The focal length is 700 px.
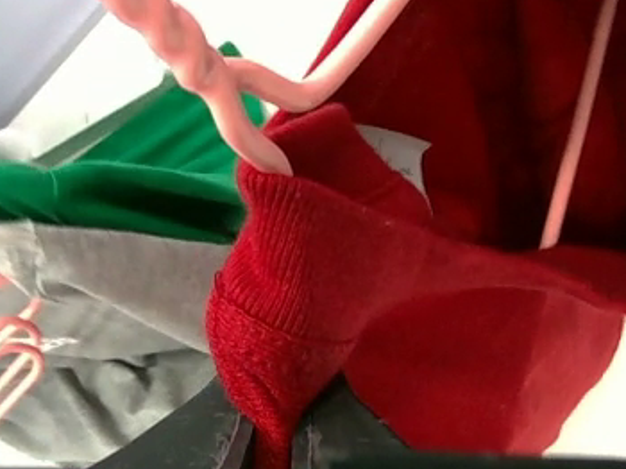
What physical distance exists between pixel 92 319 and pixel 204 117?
9.70 inches

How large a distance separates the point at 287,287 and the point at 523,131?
0.11 m

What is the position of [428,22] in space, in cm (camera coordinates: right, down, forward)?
(2.8, -5.0, 17.0)

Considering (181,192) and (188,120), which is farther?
(188,120)

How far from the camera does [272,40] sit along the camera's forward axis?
22.64 inches

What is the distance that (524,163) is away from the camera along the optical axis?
0.19 meters

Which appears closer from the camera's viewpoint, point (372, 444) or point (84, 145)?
point (372, 444)

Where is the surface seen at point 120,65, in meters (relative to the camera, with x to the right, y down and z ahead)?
(-0.172, -0.151, 0.631)

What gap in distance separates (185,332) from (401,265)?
0.25 metres

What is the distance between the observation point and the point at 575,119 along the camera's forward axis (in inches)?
7.07

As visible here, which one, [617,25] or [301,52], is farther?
[301,52]

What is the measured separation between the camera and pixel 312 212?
0.307ft

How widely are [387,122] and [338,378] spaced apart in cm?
7.9

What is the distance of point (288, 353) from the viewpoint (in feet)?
0.31

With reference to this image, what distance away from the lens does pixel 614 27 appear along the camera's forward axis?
0.583ft

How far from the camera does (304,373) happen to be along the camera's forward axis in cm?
9.7

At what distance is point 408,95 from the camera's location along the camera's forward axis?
17.2 centimetres

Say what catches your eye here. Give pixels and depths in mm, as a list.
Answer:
- ribbed collar (263, 323): 95 mm
- grey shirt (13, 296): 299 mm
